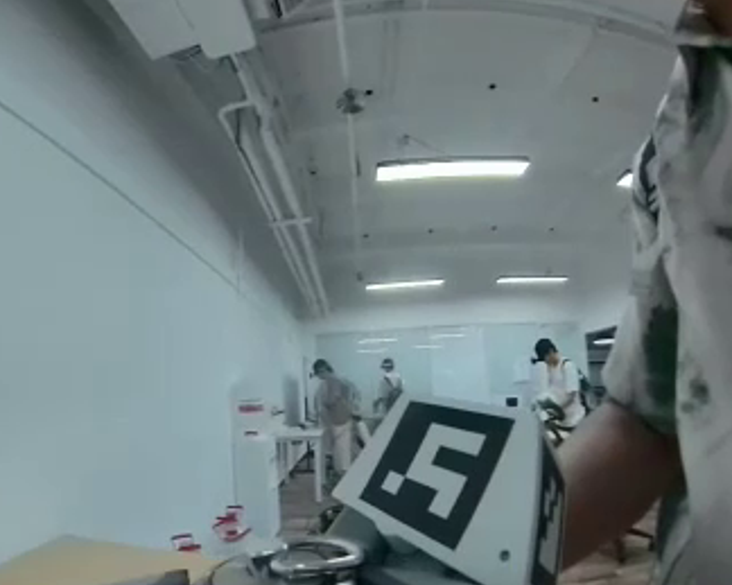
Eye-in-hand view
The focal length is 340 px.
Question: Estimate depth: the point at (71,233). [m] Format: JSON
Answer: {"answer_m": 1.01}

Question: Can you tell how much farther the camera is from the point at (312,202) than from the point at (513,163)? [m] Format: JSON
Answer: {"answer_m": 2.12}

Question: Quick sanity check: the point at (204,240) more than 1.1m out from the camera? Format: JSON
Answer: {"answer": true}

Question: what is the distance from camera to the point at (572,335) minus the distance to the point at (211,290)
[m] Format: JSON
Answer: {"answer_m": 4.15}

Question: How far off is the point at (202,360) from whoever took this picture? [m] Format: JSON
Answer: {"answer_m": 2.05}

